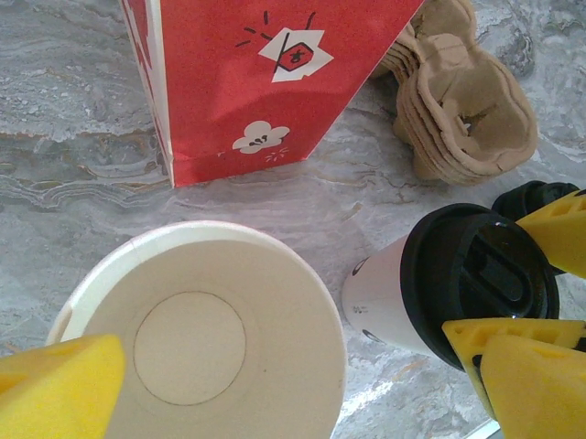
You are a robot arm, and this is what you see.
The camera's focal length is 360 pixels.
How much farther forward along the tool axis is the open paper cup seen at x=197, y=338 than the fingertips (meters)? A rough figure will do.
0.09 meters
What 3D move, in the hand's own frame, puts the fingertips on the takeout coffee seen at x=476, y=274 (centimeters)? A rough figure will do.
right: 9 centimeters, then down: 3 centimeters, then forward: 8 centimeters
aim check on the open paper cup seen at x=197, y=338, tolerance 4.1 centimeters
no
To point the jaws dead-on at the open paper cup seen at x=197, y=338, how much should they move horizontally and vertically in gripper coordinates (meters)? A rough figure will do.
left: 0.06 meters, then down: 0.08 meters
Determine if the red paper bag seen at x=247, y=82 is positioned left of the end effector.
yes
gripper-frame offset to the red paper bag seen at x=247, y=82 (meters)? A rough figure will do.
left: 0.03 meters, then up: 0.06 meters, then forward: 0.11 meters
